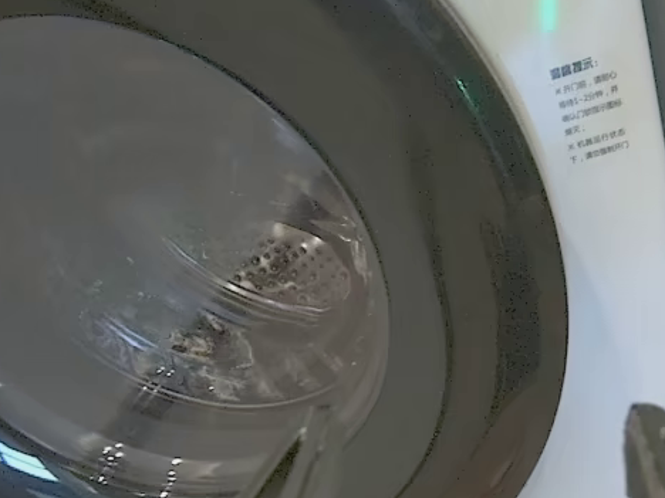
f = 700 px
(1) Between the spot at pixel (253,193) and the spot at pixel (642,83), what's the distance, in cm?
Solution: 21.7 cm
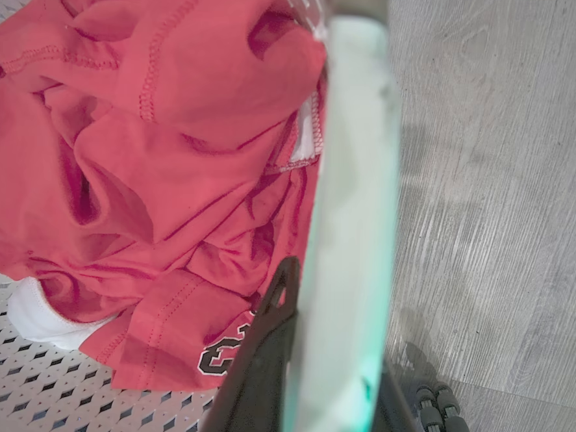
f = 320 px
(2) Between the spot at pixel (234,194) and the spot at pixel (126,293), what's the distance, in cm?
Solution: 9.1 cm
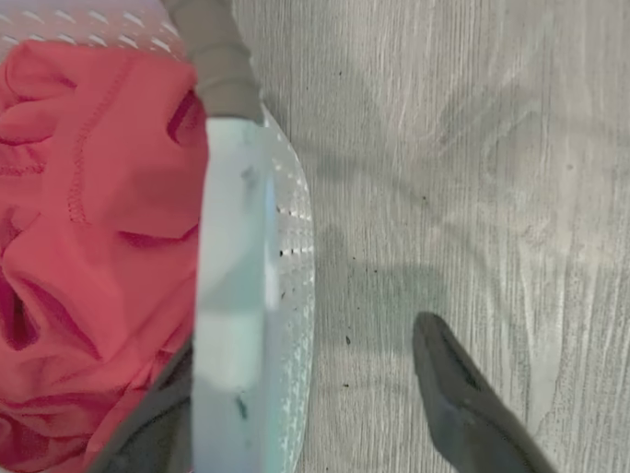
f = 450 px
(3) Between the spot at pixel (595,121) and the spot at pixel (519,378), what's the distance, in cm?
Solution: 13.5 cm
